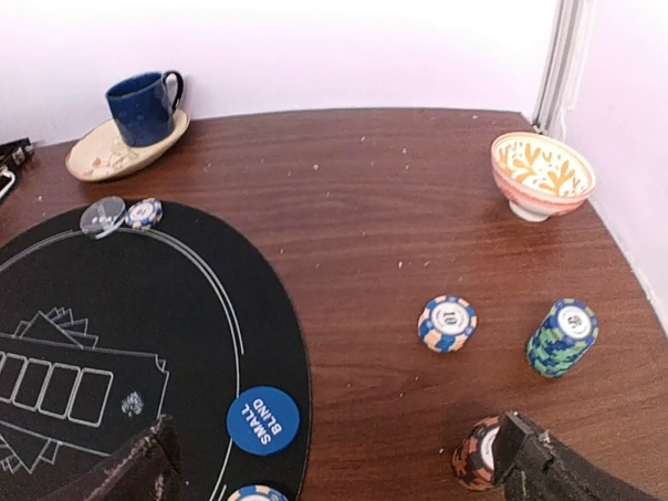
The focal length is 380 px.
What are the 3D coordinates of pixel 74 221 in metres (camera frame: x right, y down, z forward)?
(-0.316, -0.034, 0.381)

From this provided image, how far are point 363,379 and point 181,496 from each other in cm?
14.8

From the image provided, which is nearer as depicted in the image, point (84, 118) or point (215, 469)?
point (215, 469)

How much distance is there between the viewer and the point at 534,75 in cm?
49.7

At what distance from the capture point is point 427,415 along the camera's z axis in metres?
0.230

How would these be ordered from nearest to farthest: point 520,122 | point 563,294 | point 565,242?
point 563,294 → point 565,242 → point 520,122

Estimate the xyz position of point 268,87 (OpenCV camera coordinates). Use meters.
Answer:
(-0.099, -0.244, 0.524)

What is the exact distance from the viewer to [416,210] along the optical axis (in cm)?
37.2

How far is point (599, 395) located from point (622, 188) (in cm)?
30.4

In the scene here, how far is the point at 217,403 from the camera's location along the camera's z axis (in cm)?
23.8

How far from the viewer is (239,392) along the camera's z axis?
0.244 meters

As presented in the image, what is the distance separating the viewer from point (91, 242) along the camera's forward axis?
1.166 feet

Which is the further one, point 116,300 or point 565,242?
point 565,242

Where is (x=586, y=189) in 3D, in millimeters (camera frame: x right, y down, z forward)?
(246, -58, 304)

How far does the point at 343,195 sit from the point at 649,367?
1.126 ft

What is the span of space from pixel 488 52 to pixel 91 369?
0.627 meters

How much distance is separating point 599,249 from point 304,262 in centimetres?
30.3

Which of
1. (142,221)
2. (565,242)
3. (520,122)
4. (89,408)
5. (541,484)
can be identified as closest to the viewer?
(541,484)

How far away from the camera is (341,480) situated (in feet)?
0.664

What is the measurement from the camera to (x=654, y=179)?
0.321 meters

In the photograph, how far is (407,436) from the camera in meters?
0.220

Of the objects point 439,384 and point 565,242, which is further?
point 565,242

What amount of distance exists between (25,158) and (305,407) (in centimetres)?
68.1
